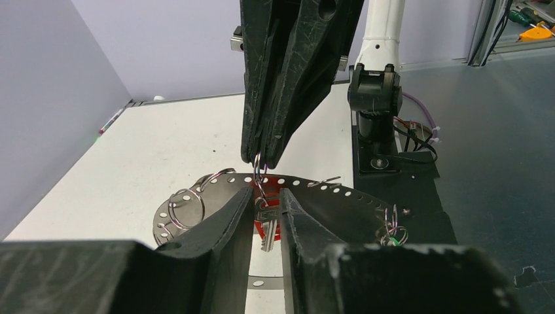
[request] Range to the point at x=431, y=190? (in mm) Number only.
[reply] 445
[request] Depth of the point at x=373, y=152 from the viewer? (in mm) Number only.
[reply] 523
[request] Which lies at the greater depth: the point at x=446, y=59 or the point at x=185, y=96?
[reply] point at x=185, y=96
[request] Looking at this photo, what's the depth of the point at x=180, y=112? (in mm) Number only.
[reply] 822
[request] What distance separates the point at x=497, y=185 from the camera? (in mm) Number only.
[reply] 430
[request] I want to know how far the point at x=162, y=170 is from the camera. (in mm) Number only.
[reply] 637
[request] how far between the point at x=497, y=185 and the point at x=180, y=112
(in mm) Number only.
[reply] 753
